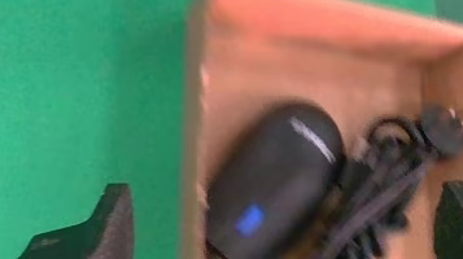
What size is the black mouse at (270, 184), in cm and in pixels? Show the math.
Actual span ~ 10.0 cm
Edge pixels: (223, 258), (320, 108)
Apparent span = sqrt((320 - 223)**2 + (258 - 108)**2) = 179 px
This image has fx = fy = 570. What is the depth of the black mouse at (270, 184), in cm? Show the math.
Depth = focal length * actual span / apparent span = 570 * 10.0 / 179 = 31.8 cm
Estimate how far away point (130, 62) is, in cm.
32.1
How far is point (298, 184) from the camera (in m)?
0.307
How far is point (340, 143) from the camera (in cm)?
32.7
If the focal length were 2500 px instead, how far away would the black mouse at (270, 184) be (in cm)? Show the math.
Depth = focal length * actual span / apparent span = 2500 * 10.0 / 179 = 139.7 cm
